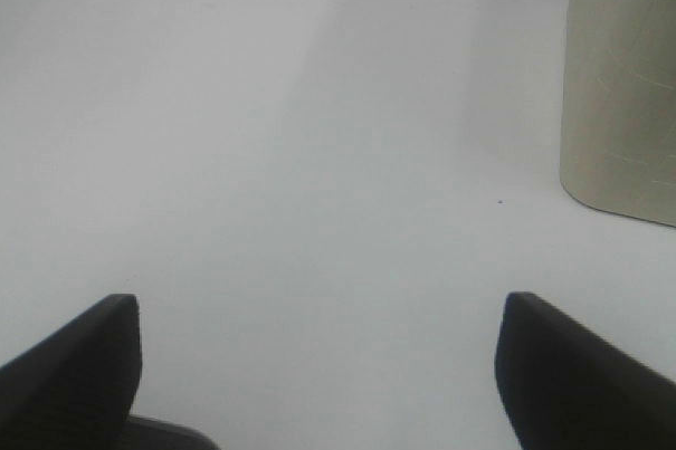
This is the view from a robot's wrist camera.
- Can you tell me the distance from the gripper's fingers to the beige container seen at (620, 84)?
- 32.8 centimetres
